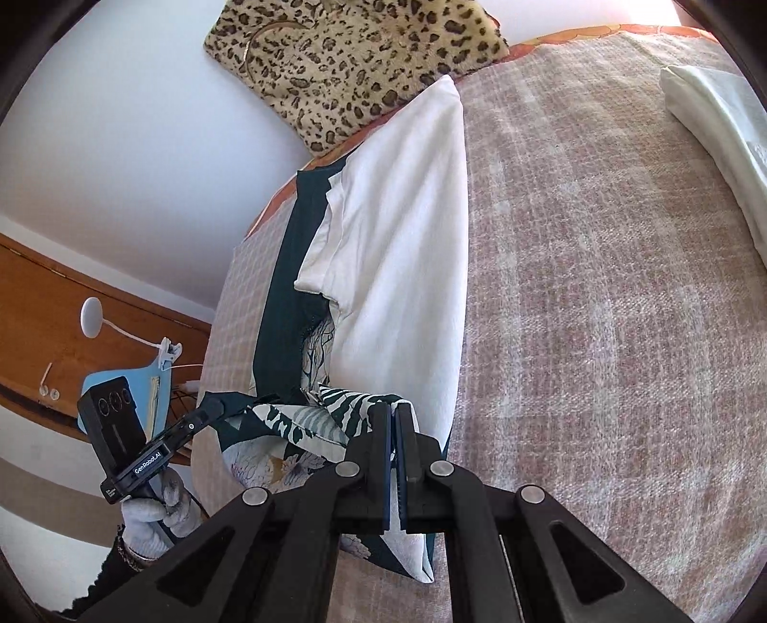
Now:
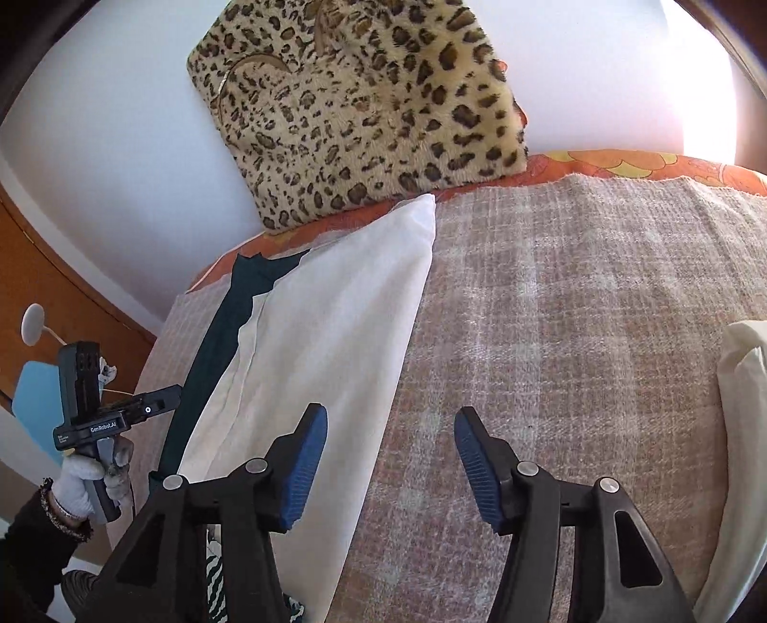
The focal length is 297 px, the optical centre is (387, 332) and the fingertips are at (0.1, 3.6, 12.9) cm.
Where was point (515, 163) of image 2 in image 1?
[499, 50]
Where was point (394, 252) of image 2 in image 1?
[436, 109]
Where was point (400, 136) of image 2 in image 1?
[412, 51]
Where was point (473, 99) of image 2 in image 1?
[456, 15]
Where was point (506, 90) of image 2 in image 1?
[476, 5]
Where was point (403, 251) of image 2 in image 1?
[442, 106]
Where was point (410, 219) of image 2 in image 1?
[440, 89]
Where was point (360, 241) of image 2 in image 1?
[406, 113]
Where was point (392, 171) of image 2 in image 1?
[413, 75]
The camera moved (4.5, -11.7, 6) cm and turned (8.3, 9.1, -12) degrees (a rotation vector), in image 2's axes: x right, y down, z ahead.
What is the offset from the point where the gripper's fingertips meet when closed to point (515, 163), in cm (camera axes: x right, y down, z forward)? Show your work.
In image 1: (499, 50)
Lens distortion: too large to triangulate
Estimated depth ≈ 21.0 cm
Right of the camera ≈ 11.1 cm
Down from the camera ≈ -14.7 cm
From the fingertips = (right, down, depth) - fingertips = (11.1, -14.7, 21.0) - (0.1, 3.6, 12.9) = (11.0, -18.3, 8.1) cm
Is that point where the fingertips would close? no
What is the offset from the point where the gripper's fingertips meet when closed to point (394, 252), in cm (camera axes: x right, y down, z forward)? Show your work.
In image 1: (436, 109)
Lens distortion: too large to triangulate
Estimated depth ≈ 20.4 cm
Right of the camera ≈ 0.5 cm
Down from the camera ≈ -5.7 cm
From the fingertips = (right, down, depth) - fingertips = (0.5, -5.7, 20.4) - (0.1, 3.6, 12.9) = (0.4, -9.3, 7.5) cm
Is that point where the fingertips would close? no
